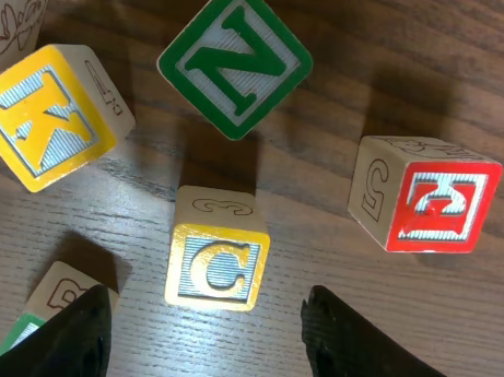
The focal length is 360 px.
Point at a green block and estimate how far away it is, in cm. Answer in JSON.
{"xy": [235, 63], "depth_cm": 8.8}
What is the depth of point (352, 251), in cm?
14.4
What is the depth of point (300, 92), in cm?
12.2
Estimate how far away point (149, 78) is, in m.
0.12
